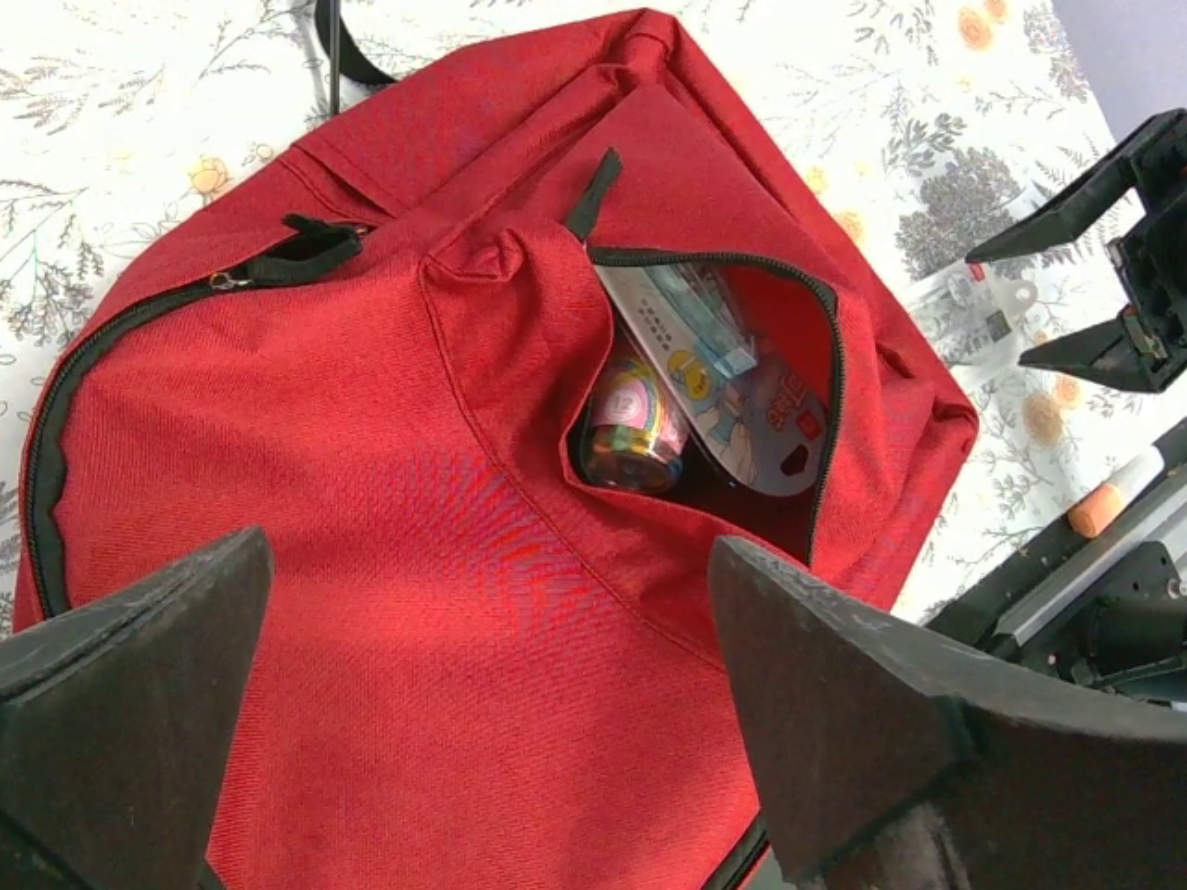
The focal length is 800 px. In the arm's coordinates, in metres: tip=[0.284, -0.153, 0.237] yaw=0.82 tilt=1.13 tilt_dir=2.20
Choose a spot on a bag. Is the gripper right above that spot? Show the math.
Bag: pixel (329, 369)
Going straight down, the gripper lands at: (342, 587)
Offset right in the picture ≈ -0.009 m
Offset up in the picture ≈ 0.073 m
Picture right, in the arm's axes = (cos(yaw), sin(yaw)) = (cos(0.82), sin(0.82)) = (0.682, 0.731)
Picture up, in the arm's axes = (-sin(yaw), cos(yaw)) = (-0.731, 0.682)
Move = offset right · picture right + offset up · picture up = -0.009 · (0.682, 0.731) + 0.073 · (-0.731, 0.682) = (-0.060, 0.043) m
Goal = tip + move = (0.284, -0.153) + (-0.060, 0.043) = (0.224, -0.110) m
Length of the move = √((-0.060)² + 0.043²) = 0.074 m
Lined up (within 0.02 m)? 0.074 ≥ 0.02, so no
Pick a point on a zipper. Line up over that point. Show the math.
Zipper: pixel (629, 258)
Going straight down, the gripper lands at: (342, 587)
Offset right in the picture ≈ 0.087 m
Offset up in the picture ≈ 0.114 m
Picture right, in the arm's axes = (cos(yaw), sin(yaw)) = (cos(0.82), sin(0.82)) = (0.682, 0.731)
Picture up, in the arm's axes = (-sin(yaw), cos(yaw)) = (-0.731, 0.682)
Move = offset right · picture right + offset up · picture up = 0.087 · (0.682, 0.731) + 0.114 · (-0.731, 0.682) = (-0.024, 0.141) m
Goal = tip + move = (0.284, -0.153) + (-0.024, 0.141) = (0.260, -0.012) m
Length of the move = √((-0.024)² + 0.141²) = 0.143 m
Lined up before moving (within 0.02 m)? 0.143 ≥ 0.02, so no
